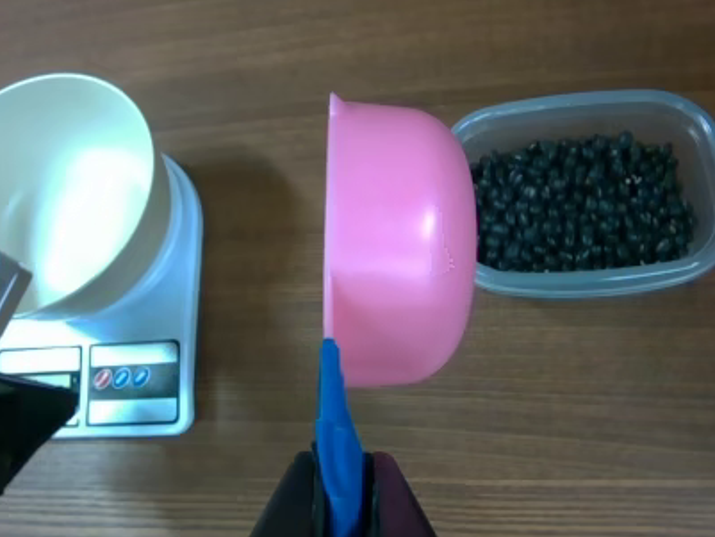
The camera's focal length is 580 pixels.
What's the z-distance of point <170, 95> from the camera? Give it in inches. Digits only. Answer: 19.1
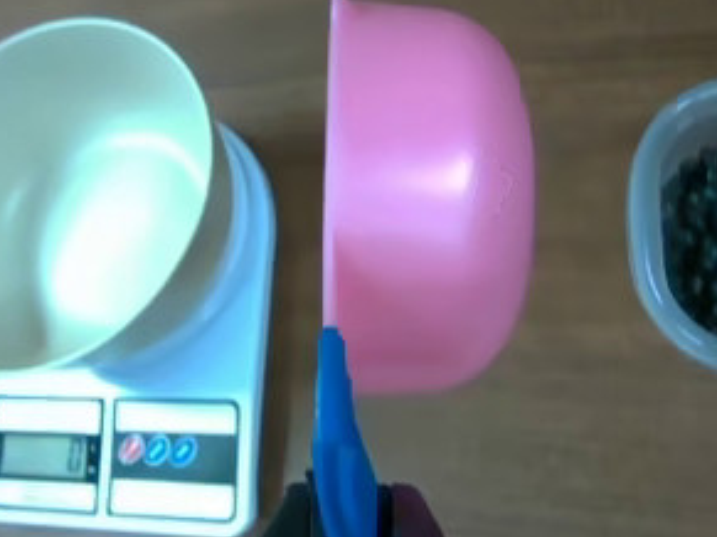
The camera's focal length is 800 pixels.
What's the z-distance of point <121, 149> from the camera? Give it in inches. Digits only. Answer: 16.2
